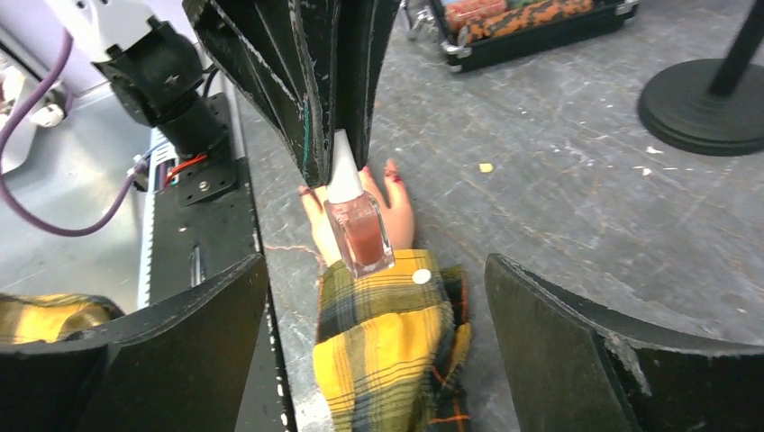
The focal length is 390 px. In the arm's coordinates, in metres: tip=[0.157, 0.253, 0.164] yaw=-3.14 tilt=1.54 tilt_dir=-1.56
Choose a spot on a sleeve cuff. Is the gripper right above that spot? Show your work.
Sleeve cuff: pixel (387, 333)
Spot straight below the gripper: (416, 346)
Gap right in the image ≈ -0.018 m
Gap up in the image ≈ 0.011 m
Image right, in the arm's axes = (cos(yaw), sin(yaw)) = (cos(-3.14), sin(-3.14)) = (-1.000, -0.002)
Image up, in the arm's axes = (-sin(yaw), cos(yaw)) = (0.002, -1.000)
Move = gap right * image right + gap up * image up = -0.018 * (-1.000, -0.002) + 0.011 * (0.002, -1.000) = (0.018, -0.011) m
Goal = tip + move = (0.157, 0.253) + (0.018, -0.011) = (0.175, 0.242) m
Length of the move = sqrt(0.018^2 + (-0.011)^2) = 0.021 m
Lined up (within 0.02 m)? 0.021 >= 0.02, so no
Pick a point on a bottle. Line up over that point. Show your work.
Bottle: pixel (360, 232)
Spot straight below the gripper: (416, 346)
Gap right in the image ≈ -0.009 m
Gap up in the image ≈ 0.019 m
Image right, in the arm's axes = (cos(yaw), sin(yaw)) = (cos(-3.14), sin(-3.14)) = (-1.000, -0.002)
Image up, in the arm's axes = (-sin(yaw), cos(yaw)) = (0.002, -1.000)
Move = gap right * image right + gap up * image up = -0.009 * (-1.000, -0.002) + 0.019 * (0.002, -1.000) = (0.009, -0.019) m
Goal = tip + move = (0.157, 0.253) + (0.009, -0.019) = (0.166, 0.234) m
Length of the move = sqrt(0.009^2 + (-0.019)^2) = 0.021 m
Lined up already (within 0.02 m)? 0.021 >= 0.02, so no
